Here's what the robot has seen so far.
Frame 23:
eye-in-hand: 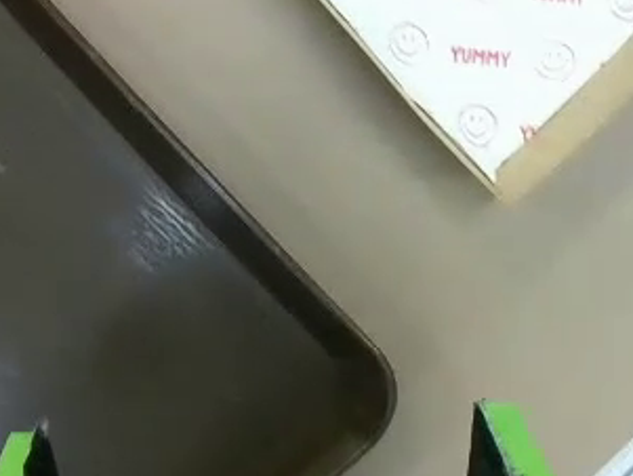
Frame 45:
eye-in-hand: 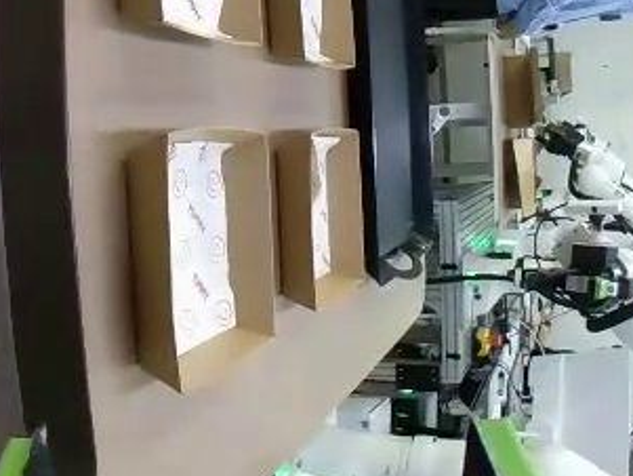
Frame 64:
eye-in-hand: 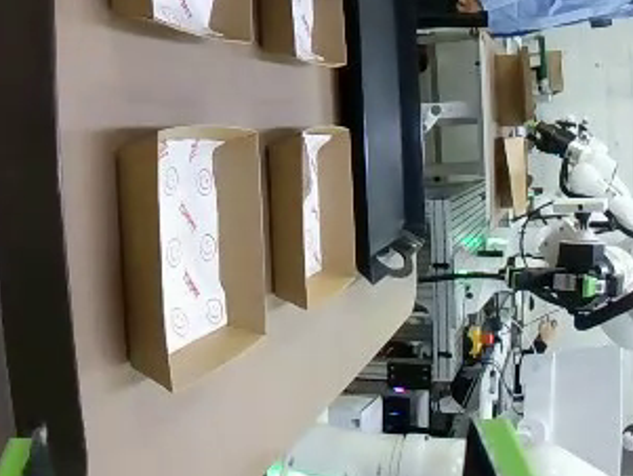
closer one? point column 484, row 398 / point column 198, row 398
Point column 198, row 398.
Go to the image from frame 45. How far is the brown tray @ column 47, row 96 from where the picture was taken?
~318 millimetres.
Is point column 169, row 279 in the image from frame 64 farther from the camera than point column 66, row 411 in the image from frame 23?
Yes.
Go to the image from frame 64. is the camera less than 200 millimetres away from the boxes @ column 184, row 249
No.
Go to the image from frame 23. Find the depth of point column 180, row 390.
~322 millimetres.
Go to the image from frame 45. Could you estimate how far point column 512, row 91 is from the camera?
~2719 millimetres.
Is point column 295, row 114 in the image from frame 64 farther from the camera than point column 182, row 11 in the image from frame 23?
Yes.
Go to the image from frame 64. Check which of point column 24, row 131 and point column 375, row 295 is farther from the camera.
Point column 375, row 295.
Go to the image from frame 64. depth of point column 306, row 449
~1043 millimetres.
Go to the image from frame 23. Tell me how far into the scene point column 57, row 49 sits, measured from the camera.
~291 millimetres.
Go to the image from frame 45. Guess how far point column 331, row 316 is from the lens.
~761 millimetres.
